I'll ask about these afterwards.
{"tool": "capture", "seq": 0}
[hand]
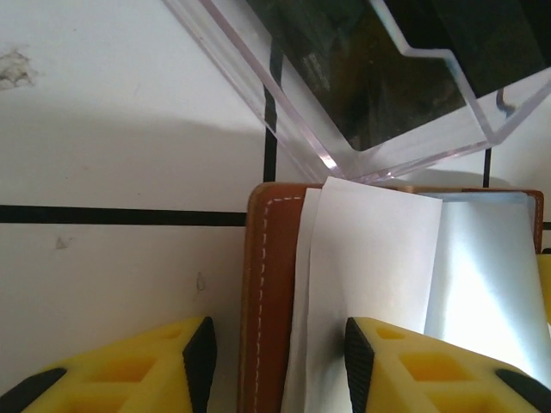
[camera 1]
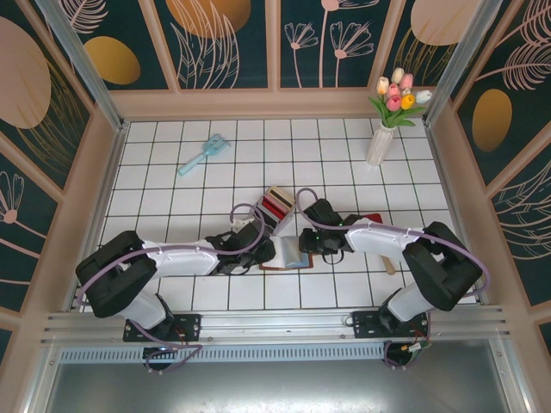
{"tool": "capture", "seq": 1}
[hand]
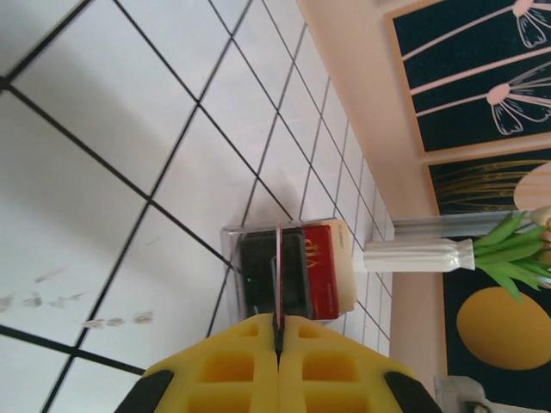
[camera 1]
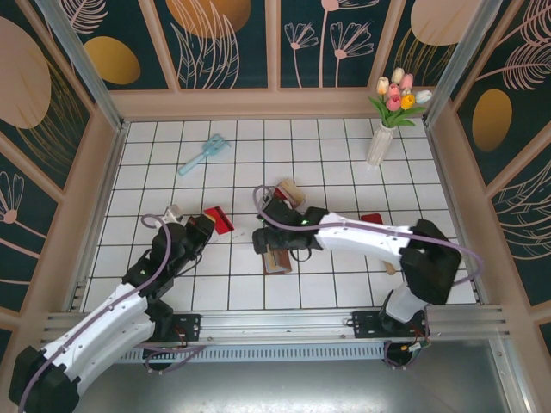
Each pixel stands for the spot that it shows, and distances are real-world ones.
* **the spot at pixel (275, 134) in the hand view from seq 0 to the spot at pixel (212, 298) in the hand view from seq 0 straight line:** 5.0 centimetres.
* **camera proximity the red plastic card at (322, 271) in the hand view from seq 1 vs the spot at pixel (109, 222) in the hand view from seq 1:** The spot at pixel (109, 222) in the hand view from seq 1.
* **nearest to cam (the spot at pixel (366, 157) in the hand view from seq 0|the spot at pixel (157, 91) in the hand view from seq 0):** The spot at pixel (157, 91) in the hand view from seq 0.
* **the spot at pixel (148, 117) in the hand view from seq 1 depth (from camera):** 23.9 centimetres.
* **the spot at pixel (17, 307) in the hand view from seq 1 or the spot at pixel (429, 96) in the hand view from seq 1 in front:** The spot at pixel (17, 307) in the hand view from seq 1.
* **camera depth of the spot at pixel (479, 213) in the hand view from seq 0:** 11.1 centimetres.
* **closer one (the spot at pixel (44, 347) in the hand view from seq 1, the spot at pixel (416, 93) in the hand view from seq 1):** The spot at pixel (44, 347) in the hand view from seq 1.
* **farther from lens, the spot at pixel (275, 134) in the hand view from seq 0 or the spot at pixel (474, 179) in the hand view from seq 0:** The spot at pixel (474, 179) in the hand view from seq 0.
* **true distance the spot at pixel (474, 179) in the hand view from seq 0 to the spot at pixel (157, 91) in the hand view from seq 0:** 12.5 centimetres.
